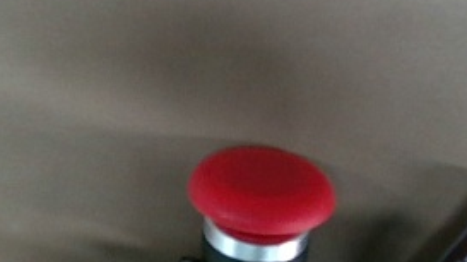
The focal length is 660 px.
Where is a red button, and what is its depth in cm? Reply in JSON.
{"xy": [262, 194], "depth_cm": 16.7}
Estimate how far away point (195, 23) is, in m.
0.180
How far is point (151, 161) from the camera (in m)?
0.193
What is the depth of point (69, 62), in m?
0.184
